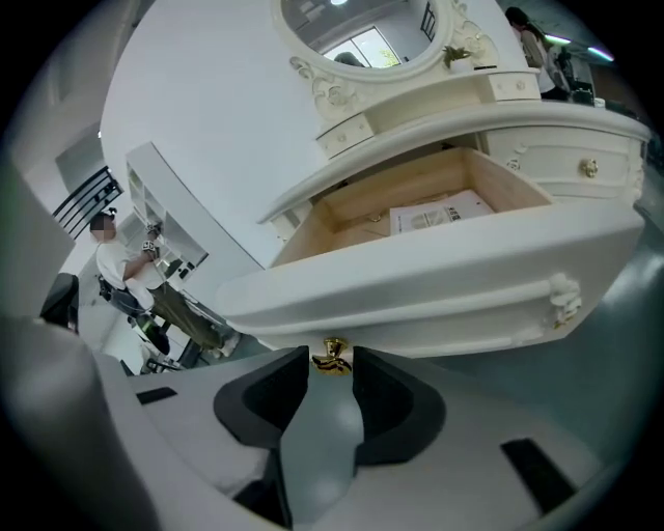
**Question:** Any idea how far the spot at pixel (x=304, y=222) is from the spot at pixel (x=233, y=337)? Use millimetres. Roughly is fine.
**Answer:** 1510 millimeters.

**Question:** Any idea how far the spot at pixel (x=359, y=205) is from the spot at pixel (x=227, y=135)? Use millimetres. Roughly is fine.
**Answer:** 837 millimeters.

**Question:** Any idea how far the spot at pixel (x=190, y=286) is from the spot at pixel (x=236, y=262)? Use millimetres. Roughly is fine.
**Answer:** 422 millimeters.

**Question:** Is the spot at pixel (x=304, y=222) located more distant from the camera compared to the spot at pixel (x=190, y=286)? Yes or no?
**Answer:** No.

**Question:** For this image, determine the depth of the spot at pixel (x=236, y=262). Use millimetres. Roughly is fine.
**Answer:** 1225 millimeters.

